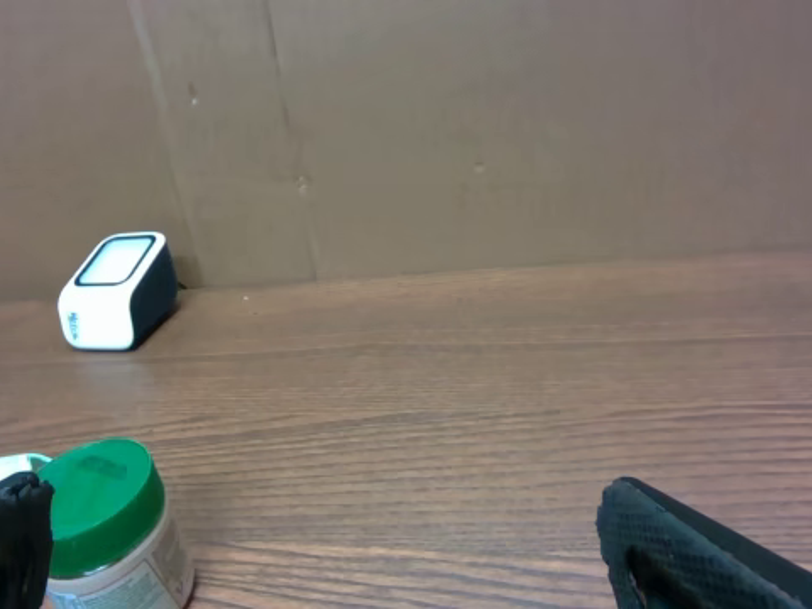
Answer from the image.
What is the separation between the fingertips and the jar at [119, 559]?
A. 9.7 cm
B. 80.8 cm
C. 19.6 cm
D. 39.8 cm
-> C
